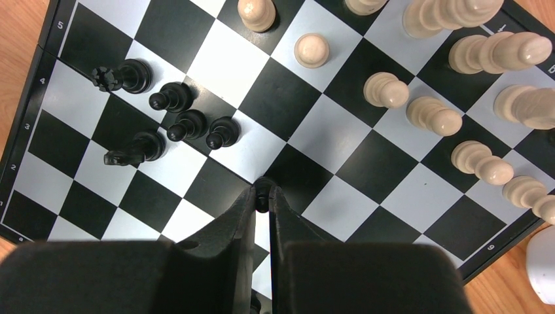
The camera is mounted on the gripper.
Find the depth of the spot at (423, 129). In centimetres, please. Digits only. 13.2
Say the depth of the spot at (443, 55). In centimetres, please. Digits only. 13.0
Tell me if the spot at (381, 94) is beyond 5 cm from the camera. yep
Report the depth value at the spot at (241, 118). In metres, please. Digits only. 0.149
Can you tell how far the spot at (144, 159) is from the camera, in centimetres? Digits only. 14.0
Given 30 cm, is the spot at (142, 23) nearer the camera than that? yep
